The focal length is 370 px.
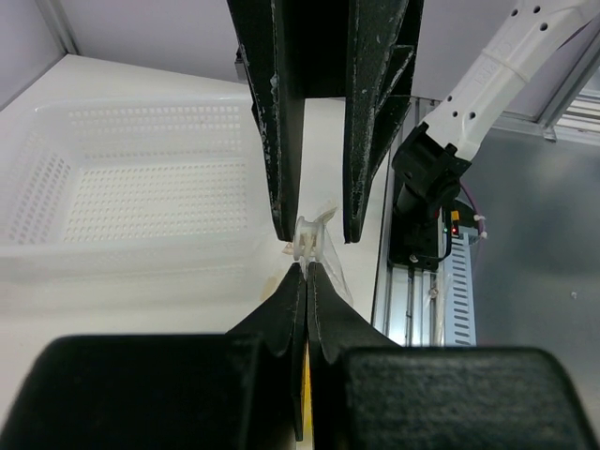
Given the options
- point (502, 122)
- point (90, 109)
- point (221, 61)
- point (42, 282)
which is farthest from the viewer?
point (221, 61)

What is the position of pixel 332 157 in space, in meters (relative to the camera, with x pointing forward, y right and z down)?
(0.638, 0.048, -0.119)

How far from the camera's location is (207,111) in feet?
1.829

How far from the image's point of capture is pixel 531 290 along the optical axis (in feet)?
1.648

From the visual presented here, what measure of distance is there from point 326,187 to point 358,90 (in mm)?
490

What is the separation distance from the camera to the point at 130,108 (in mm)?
540

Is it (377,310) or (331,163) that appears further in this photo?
(331,163)

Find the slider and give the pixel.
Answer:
(309,234)

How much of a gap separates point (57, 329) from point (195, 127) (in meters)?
0.335

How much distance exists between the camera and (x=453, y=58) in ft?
2.235

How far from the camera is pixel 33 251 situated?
1.250 feet

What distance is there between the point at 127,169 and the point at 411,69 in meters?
0.550

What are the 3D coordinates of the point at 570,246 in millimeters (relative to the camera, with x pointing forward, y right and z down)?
(551, 404, 31)

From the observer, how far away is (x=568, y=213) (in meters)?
0.590

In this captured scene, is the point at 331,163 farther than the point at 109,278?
Yes

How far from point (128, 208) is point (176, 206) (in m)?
0.069

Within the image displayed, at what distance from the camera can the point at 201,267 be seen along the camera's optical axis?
0.493m

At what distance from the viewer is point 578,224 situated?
576mm
